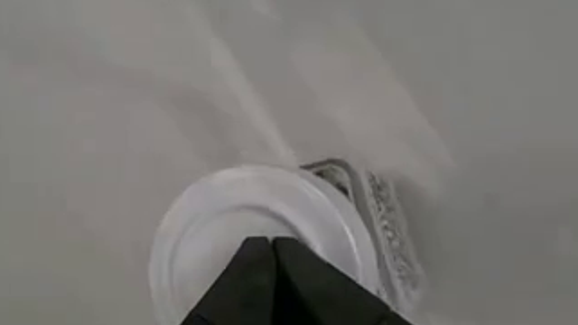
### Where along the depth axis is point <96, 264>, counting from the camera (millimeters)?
244mm

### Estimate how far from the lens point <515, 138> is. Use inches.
8.0in

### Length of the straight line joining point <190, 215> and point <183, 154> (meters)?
0.119m

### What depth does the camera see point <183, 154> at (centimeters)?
23.4cm

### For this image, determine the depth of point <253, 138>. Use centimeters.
22.6cm

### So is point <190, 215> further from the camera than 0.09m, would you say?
Yes

